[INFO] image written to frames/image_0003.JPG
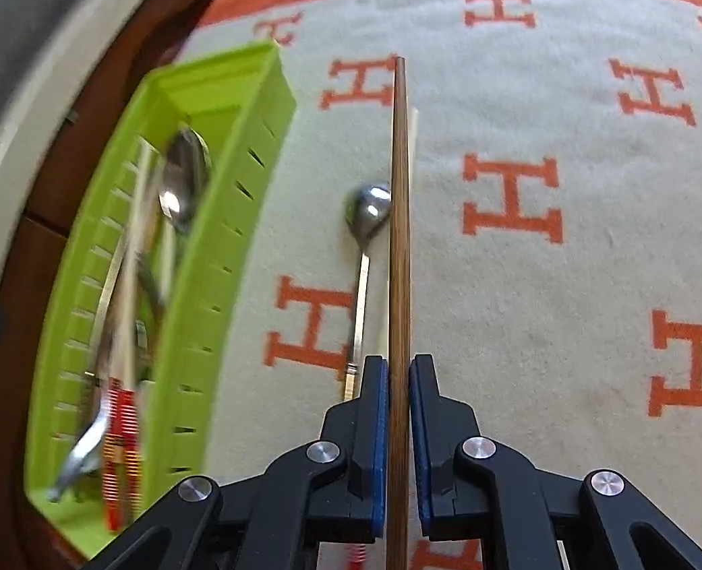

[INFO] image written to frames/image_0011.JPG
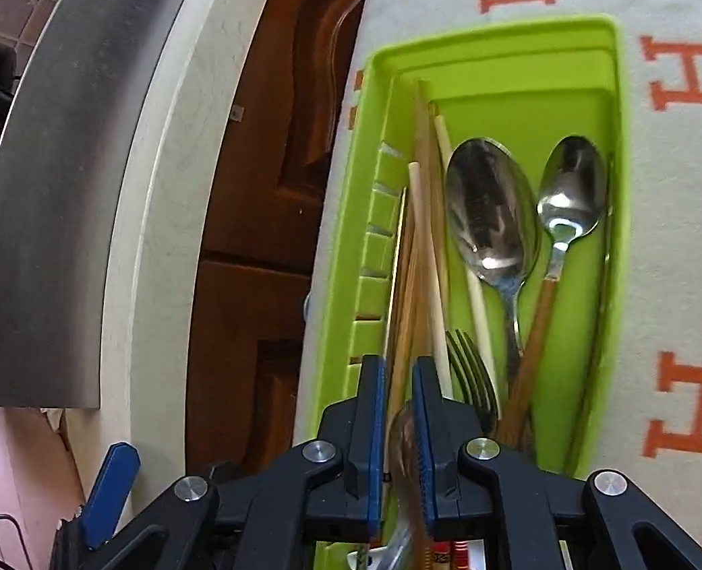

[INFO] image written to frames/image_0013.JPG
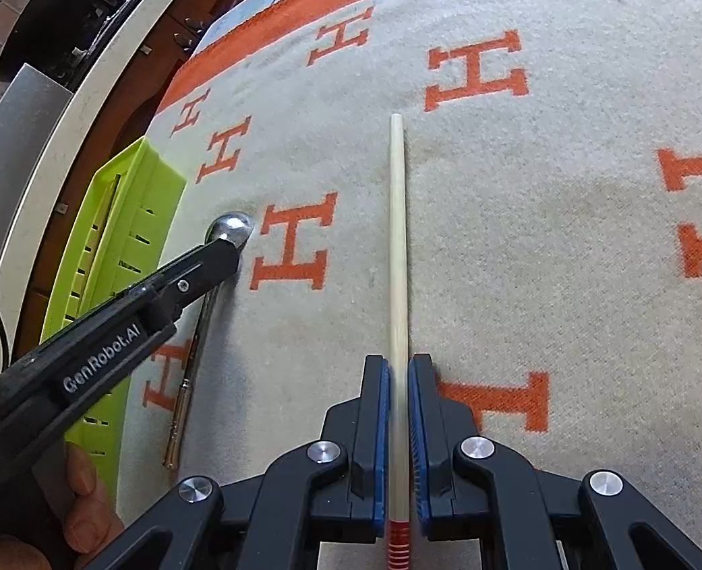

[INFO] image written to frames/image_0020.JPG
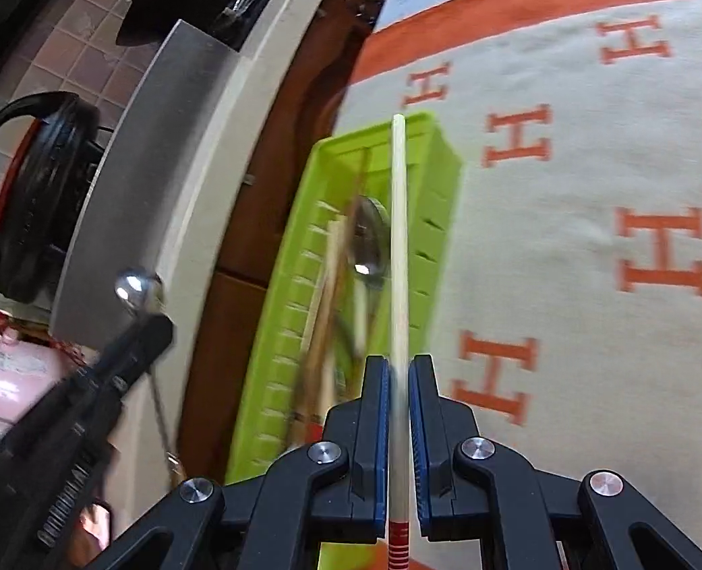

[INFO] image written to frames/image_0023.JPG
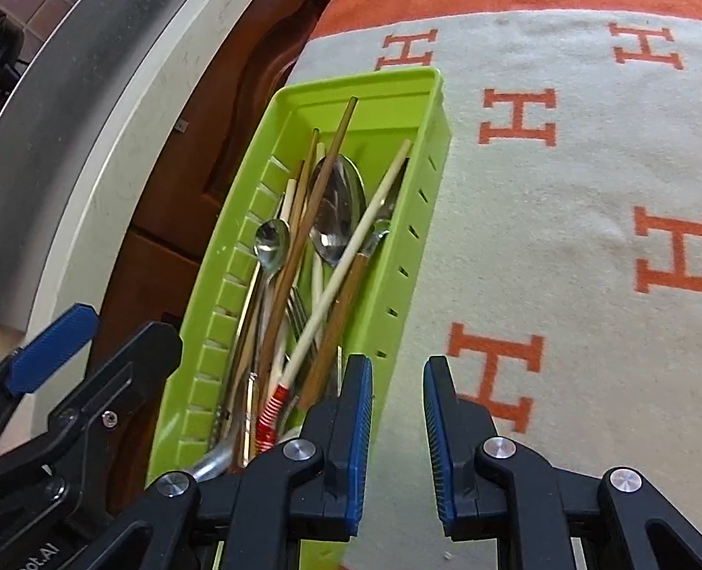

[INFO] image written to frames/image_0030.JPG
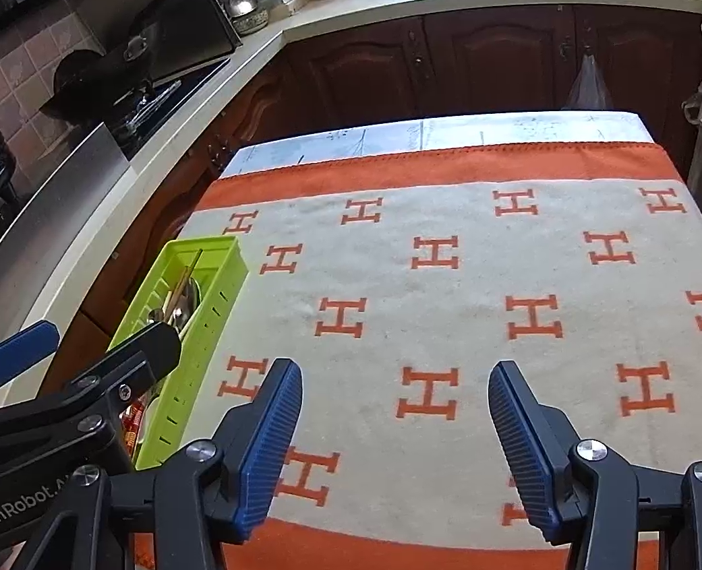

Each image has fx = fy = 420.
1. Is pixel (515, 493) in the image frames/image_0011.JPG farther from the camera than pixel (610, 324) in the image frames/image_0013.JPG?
No
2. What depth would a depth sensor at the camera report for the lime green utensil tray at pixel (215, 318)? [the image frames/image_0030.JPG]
41.7 cm
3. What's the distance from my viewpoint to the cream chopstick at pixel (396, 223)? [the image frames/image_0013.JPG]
15.0 cm
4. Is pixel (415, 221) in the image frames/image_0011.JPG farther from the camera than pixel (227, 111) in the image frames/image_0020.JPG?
No
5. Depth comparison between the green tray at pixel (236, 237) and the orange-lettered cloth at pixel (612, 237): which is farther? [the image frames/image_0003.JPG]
The green tray
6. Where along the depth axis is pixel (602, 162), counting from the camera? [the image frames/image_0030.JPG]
41.7 cm
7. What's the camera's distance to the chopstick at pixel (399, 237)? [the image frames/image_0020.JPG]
14.3 cm
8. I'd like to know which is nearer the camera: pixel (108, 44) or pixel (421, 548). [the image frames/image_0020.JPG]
Pixel (421, 548)
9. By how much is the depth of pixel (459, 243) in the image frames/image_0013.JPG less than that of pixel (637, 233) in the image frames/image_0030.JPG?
20.6 cm
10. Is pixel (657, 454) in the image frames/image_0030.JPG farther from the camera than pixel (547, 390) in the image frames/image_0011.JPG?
Yes
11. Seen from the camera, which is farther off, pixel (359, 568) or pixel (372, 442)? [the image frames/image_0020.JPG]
Pixel (359, 568)
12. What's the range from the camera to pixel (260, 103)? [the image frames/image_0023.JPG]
39.0 cm
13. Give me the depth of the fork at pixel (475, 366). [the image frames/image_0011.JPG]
17.0 cm
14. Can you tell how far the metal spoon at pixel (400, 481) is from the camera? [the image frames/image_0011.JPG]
18.3 cm
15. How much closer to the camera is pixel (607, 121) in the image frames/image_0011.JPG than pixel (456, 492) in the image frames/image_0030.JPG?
11.1 cm
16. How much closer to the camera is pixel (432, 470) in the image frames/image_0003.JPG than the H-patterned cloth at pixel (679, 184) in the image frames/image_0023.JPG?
8.3 cm
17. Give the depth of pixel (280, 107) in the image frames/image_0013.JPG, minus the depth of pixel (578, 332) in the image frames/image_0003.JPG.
8.7 cm
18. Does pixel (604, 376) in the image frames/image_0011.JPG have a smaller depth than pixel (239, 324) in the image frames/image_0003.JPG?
Yes
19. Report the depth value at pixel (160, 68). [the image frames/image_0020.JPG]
35.7 cm
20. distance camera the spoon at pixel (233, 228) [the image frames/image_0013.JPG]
20.8 cm
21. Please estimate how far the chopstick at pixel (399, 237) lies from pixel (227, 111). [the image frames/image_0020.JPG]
30.6 cm
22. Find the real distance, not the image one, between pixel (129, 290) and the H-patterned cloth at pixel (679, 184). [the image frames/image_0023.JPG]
37.9 cm
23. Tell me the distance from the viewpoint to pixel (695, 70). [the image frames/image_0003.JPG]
15.8 cm
